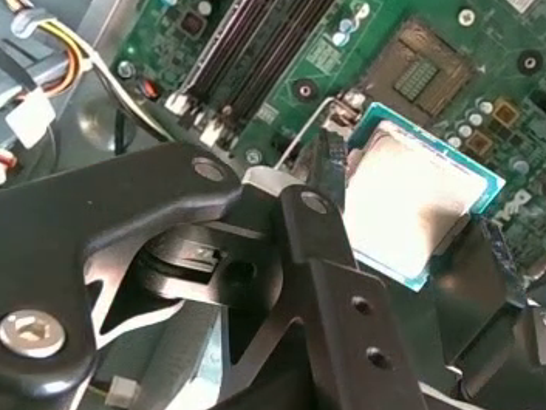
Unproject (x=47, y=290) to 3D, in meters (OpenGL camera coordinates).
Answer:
(-0.026, -0.010, -0.076)

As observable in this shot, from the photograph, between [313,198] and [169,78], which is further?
[169,78]

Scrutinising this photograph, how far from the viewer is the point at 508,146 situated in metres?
0.29

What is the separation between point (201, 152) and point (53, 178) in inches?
1.14

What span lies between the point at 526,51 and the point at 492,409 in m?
0.21

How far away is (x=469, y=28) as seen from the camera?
0.27 meters

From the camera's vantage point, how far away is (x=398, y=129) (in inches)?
5.58

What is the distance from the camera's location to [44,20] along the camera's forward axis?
27.8 cm

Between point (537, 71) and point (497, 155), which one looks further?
point (497, 155)

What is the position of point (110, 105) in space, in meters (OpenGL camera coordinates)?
(-0.081, 0.050, -0.328)

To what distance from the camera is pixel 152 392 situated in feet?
0.83

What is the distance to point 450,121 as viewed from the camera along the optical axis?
293 mm

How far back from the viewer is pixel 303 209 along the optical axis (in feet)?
0.37

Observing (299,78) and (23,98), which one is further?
(299,78)

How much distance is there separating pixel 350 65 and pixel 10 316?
24.1 cm

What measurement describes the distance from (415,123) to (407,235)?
153 mm

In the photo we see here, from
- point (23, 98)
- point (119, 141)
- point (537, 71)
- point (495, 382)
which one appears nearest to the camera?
point (495, 382)

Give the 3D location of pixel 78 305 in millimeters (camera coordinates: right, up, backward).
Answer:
(-23, -12, -75)

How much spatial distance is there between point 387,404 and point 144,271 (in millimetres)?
51

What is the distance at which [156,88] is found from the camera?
0.31 m

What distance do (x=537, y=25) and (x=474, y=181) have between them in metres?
0.16

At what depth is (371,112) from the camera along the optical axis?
0.468 feet

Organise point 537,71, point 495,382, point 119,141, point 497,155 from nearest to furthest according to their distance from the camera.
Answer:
1. point 495,382
2. point 537,71
3. point 497,155
4. point 119,141
